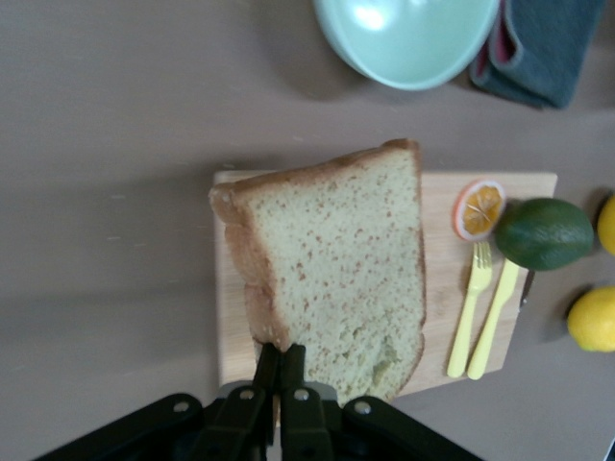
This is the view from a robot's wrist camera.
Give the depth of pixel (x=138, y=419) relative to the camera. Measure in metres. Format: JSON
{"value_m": 0.10}

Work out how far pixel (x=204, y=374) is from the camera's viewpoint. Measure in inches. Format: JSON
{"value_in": 12}

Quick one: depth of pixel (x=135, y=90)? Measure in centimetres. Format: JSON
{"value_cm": 23}

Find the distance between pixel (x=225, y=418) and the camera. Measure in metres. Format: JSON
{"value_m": 0.10}

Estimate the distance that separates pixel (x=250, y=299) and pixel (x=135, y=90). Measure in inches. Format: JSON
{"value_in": 6}

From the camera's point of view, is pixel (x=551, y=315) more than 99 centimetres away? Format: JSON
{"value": false}

